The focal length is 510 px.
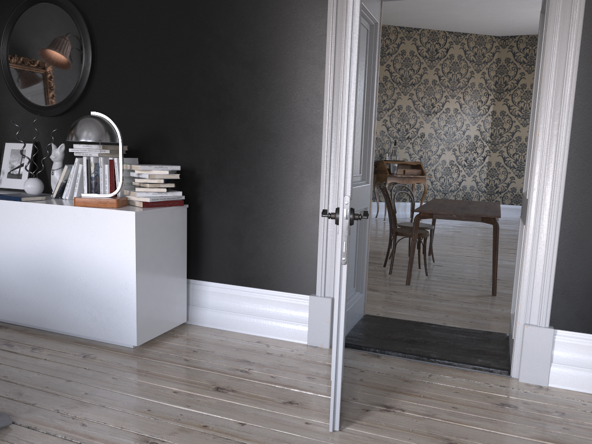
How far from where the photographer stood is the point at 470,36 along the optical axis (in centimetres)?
1078

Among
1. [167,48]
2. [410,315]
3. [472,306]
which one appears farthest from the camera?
[472,306]

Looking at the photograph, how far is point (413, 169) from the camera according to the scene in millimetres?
10534

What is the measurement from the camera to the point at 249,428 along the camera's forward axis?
236cm

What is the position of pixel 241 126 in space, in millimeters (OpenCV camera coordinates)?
(-367, -712, 3447)

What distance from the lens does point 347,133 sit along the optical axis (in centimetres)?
215

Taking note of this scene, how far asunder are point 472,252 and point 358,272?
3735 millimetres

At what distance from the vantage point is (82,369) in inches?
115

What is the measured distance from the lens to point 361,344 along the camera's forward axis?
11.2 feet

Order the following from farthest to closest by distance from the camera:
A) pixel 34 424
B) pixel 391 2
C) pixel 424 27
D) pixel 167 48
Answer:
pixel 424 27 → pixel 391 2 → pixel 167 48 → pixel 34 424

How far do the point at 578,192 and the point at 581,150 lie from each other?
9.0 inches

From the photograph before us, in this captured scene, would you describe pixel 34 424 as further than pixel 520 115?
No

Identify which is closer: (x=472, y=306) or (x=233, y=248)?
(x=233, y=248)

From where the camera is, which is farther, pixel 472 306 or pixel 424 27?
pixel 424 27

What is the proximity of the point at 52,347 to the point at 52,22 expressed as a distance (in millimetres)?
2420

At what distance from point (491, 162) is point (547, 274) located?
29.9 feet

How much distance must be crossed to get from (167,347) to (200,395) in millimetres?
720

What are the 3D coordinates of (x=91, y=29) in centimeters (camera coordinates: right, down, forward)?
(-152, -150, 379)

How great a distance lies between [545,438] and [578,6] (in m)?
2.15

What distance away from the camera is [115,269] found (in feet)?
10.4

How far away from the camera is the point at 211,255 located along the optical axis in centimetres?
366

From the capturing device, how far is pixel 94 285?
3235 millimetres

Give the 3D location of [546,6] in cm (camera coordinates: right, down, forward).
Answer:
(137, -123, 280)
